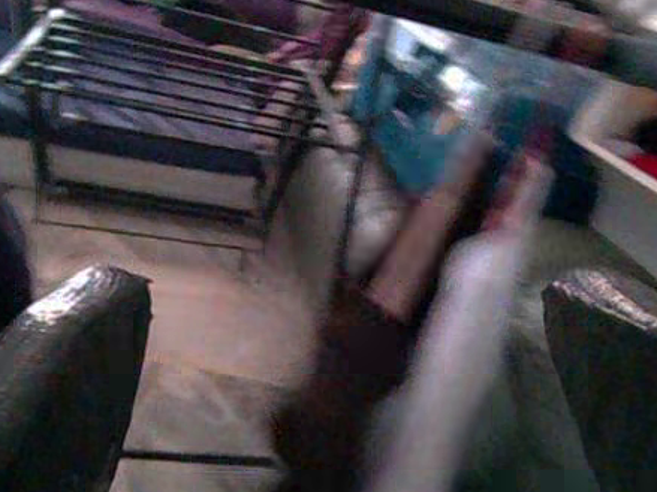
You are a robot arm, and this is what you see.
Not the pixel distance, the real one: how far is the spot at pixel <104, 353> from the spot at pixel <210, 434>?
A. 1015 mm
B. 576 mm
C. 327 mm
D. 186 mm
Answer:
A. 1015 mm
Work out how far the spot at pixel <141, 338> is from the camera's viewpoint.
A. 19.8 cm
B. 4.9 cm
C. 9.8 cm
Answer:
C. 9.8 cm
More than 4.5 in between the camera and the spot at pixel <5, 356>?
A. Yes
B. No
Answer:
B. No
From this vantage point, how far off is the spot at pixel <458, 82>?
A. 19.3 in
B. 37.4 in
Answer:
B. 37.4 in
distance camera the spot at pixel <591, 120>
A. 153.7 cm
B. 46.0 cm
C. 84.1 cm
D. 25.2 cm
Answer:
C. 84.1 cm
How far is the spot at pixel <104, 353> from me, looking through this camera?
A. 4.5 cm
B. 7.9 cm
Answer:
B. 7.9 cm
